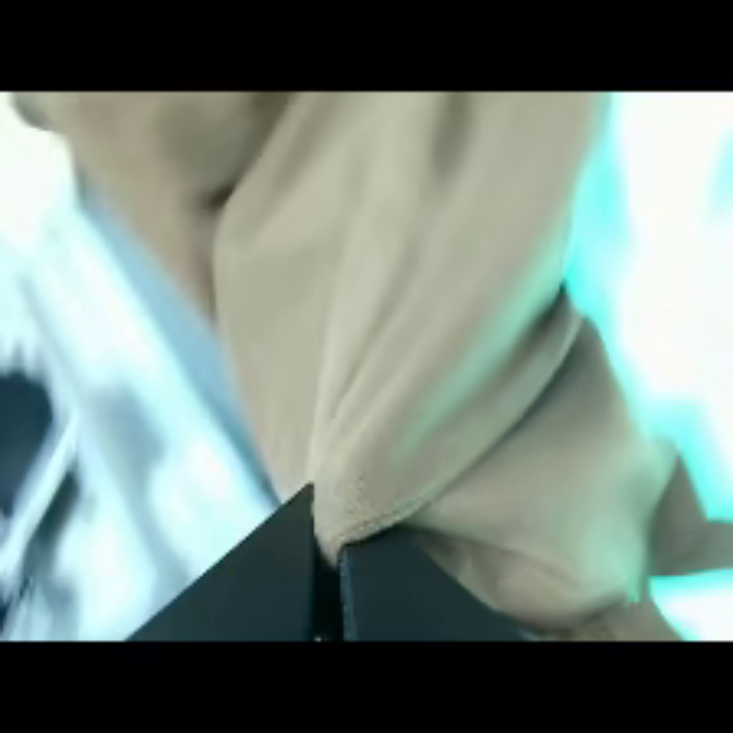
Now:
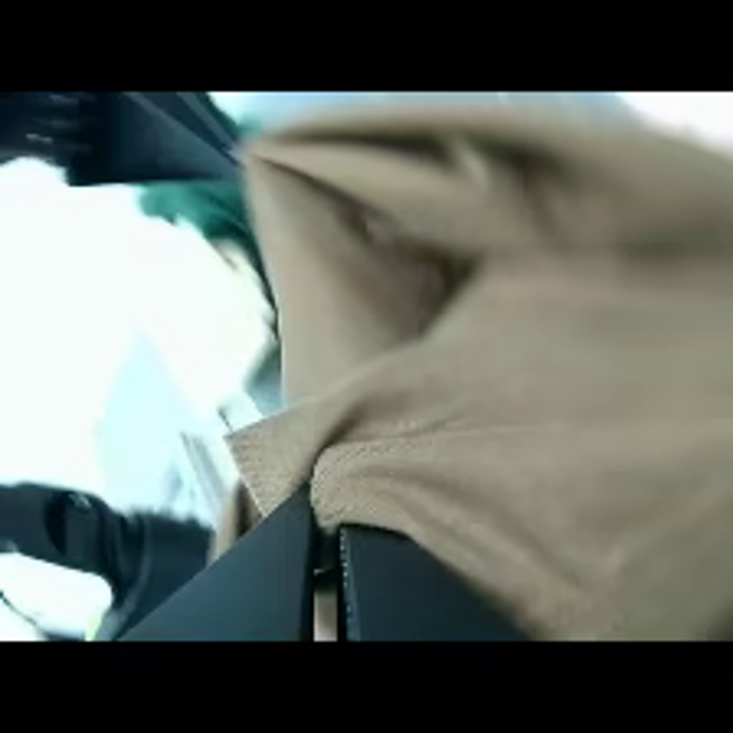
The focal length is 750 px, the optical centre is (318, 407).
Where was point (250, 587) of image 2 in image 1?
on the gripper
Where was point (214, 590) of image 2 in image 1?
on the gripper
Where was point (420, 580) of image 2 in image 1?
on the gripper
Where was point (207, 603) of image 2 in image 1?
on the gripper
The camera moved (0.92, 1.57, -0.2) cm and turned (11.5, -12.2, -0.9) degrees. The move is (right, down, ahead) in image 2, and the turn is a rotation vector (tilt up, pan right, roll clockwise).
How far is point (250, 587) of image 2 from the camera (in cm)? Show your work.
Same point in image 1: it moves with the camera, so can't triangulate
Estimated depth ≈ 13.8 cm
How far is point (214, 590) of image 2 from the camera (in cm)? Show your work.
Same point in image 1: it moves with the camera, so can't triangulate
Estimated depth ≈ 13.8 cm
